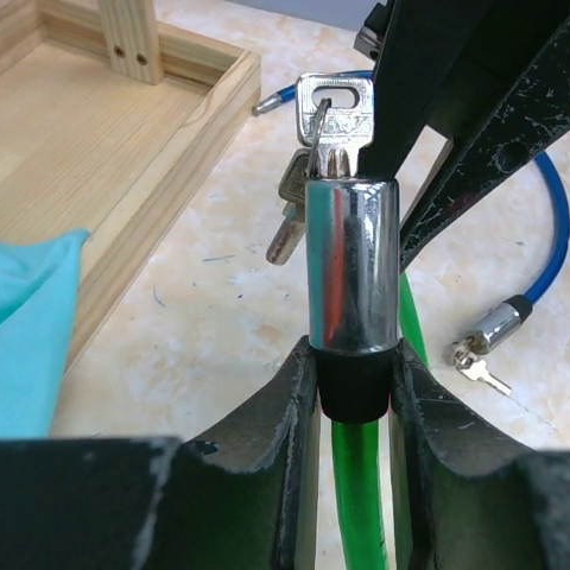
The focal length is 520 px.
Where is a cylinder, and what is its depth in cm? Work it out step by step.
Position in the image: (353, 207)
Edges: (352, 179), (352, 354)
Size in the image = 354 - 179 = 175 px
Physical size ~ 3.9 cm
Distance = focal length * physical size / size in the image = 520 * 3.9 / 175 = 11.6 cm
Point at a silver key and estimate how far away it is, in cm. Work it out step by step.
Position in the image: (339, 135)
Edges: (297, 125), (373, 125)
Size in the image = 373 - 297 = 76 px
Physical size ~ 1.8 cm
Distance = focal length * physical size / size in the image = 520 * 1.8 / 76 = 12.3 cm
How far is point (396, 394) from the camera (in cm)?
12.2
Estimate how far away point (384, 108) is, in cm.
14.4
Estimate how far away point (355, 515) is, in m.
0.131
